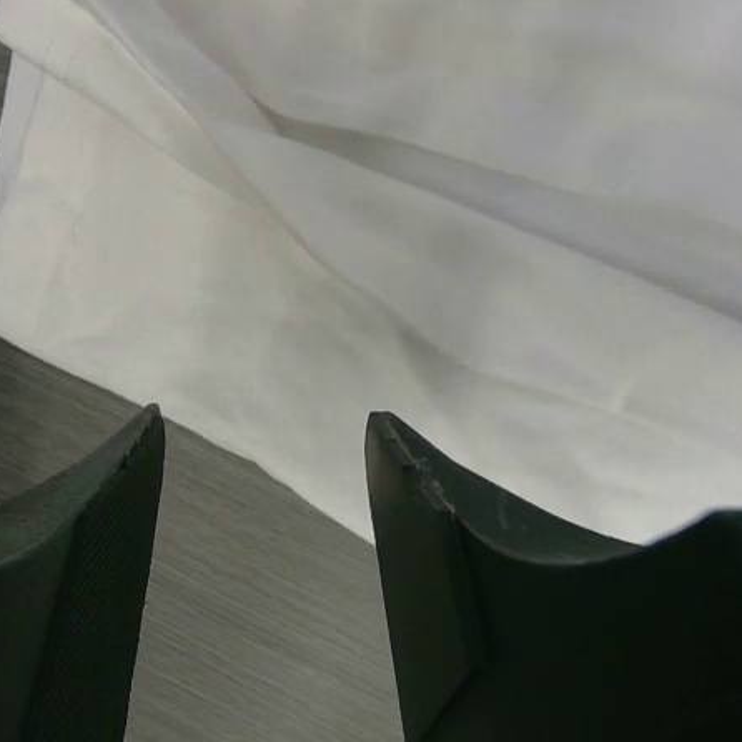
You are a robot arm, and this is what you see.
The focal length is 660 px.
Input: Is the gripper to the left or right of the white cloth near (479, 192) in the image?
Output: Left.
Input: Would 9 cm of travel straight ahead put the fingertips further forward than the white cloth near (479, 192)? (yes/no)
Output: Yes.
